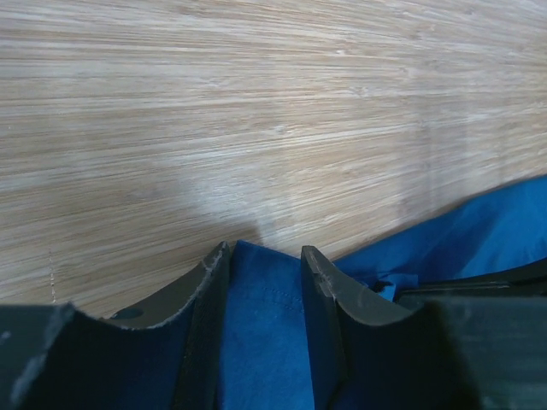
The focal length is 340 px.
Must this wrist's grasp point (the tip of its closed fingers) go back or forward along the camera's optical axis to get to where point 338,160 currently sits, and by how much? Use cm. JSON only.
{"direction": "forward", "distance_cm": 3.8}

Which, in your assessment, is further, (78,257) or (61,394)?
(78,257)

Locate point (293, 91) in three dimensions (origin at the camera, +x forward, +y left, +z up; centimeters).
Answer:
(16.4, -0.9, 5.6)

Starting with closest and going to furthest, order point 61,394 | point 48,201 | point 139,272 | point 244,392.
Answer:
point 61,394 < point 48,201 < point 139,272 < point 244,392

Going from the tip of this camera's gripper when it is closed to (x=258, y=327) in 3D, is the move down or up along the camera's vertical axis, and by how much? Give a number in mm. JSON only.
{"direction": "down", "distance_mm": 41}

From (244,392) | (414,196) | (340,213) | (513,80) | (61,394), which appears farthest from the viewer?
(513,80)

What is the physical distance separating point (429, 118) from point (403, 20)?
6.7 centimetres

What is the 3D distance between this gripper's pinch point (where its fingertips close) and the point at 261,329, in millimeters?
44

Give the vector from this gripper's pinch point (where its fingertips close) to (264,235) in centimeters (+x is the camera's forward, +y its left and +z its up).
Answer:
(1.6, 0.1, 0.4)

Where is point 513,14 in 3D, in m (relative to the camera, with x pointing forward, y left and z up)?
(0.283, -0.203, 0.164)

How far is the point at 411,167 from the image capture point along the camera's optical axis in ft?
0.748

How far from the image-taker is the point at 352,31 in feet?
0.593

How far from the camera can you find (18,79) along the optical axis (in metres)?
0.103

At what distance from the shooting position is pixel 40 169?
0.109m

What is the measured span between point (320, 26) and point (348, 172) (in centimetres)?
7.8

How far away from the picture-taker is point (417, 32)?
0.699 feet

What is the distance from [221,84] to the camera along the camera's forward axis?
0.142 metres

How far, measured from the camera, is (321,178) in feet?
0.595

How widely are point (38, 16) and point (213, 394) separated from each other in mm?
130

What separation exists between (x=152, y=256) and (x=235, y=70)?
0.282 ft

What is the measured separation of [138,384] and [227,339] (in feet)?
0.351

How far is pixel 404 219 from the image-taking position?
231 millimetres

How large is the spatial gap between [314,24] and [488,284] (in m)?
0.180

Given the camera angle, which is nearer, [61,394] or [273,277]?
[61,394]

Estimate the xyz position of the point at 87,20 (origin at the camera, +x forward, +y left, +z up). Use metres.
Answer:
(0.112, 0.063, 0.063)

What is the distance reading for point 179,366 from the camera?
0.064 meters

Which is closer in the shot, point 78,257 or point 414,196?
point 78,257
